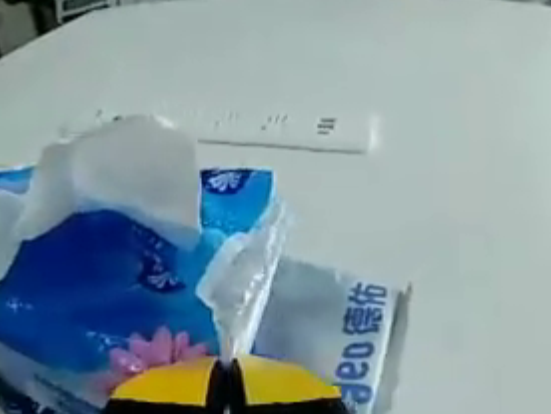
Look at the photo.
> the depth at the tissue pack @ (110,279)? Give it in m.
0.12 meters.
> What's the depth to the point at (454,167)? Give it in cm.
28 centimeters.
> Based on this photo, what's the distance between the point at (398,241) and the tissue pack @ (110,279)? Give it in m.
0.16 meters.
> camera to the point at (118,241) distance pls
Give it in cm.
12 centimeters.
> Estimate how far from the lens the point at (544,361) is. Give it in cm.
16 centimeters.
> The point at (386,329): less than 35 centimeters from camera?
Yes.
